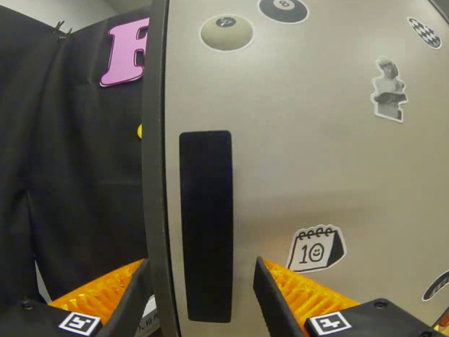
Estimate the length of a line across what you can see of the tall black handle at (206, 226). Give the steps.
Real span ≈ 3.7 cm
Edges: (181, 228), (232, 226)
Span in pixels = √((232 − 181)² + (228 − 226)²) = 51 px
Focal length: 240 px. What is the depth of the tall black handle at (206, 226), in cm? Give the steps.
Depth = focal length × real span / span in pixels = 240 × 3.7 / 51 = 17.4 cm
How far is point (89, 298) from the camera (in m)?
0.087
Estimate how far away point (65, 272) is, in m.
0.727
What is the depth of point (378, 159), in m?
0.147
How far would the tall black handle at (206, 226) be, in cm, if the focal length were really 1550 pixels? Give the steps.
Depth = focal length × real span / span in pixels = 1550 × 3.7 / 51 = 112.5 cm
